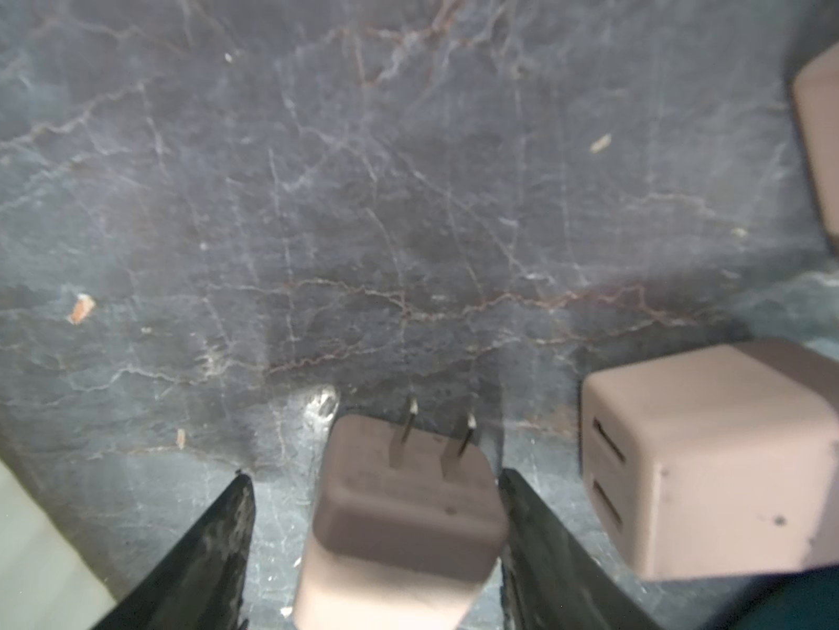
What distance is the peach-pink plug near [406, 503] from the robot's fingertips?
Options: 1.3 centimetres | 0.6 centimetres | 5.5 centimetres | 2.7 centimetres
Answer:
2.7 centimetres
